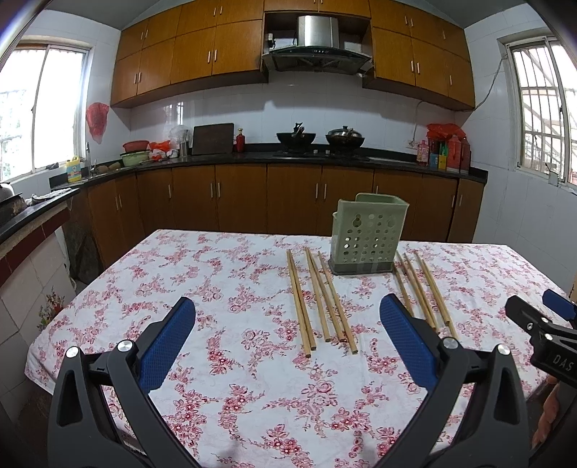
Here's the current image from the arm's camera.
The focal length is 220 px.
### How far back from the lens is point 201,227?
1.69m.

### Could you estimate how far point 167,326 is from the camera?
0.08m.

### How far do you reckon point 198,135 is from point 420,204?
2.07m.

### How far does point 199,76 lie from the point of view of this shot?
1.40m.

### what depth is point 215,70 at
1.38m.

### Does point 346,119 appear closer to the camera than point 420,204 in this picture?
No.

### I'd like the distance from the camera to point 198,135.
1.88m.

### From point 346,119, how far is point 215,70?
1.25m.

